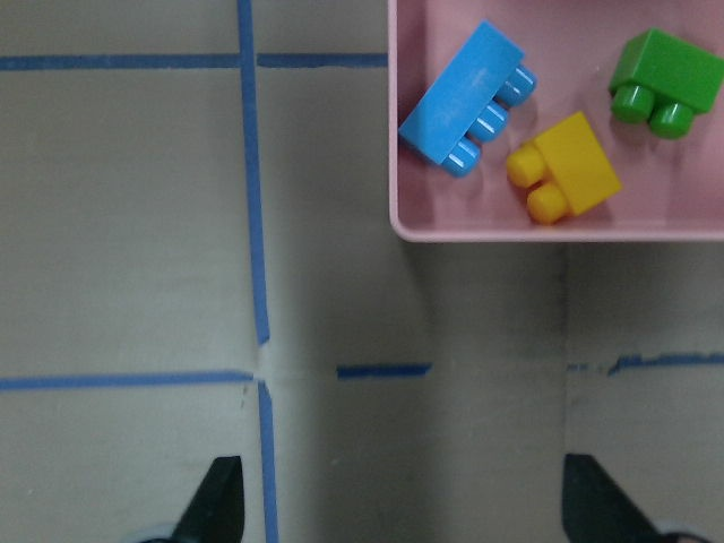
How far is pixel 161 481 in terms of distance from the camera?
1.352 ft

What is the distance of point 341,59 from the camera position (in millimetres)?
381

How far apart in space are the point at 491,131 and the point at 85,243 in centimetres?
30.6

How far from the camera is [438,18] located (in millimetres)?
378

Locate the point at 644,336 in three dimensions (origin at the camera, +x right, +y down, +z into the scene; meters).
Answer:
(0.223, 0.050, 0.418)

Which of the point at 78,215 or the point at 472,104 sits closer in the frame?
the point at 472,104

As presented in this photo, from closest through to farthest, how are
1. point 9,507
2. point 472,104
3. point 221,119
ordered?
point 472,104, point 221,119, point 9,507

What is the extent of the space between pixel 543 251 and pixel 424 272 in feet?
0.307

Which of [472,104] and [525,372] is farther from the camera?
[525,372]

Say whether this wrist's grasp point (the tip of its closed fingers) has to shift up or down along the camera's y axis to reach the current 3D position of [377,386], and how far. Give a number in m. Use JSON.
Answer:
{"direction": "down", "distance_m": 0.031}

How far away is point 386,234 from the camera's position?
39.8 cm

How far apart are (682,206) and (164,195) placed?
39.3 cm

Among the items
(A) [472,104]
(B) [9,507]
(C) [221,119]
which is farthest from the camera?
(B) [9,507]

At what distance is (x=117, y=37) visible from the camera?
37.0cm

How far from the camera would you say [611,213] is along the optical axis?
40.2cm

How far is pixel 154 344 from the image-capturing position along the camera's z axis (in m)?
0.399

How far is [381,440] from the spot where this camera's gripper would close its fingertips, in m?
0.267

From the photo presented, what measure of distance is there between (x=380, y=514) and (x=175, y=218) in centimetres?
28.3

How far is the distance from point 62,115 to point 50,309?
142mm

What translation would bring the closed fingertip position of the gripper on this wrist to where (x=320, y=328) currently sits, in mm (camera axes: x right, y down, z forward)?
(-47, -15, 244)

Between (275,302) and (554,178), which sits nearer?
(554,178)

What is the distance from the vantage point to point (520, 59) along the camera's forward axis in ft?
1.159

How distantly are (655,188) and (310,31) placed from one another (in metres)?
0.285

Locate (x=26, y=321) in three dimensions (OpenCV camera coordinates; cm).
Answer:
(-25.4, 3.6, 39.2)

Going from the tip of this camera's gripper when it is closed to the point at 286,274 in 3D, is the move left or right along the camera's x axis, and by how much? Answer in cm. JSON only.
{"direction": "left", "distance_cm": 7.2}

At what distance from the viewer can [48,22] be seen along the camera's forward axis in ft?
1.202

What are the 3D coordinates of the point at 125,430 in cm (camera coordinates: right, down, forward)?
(-18.6, 12.1, 40.6)
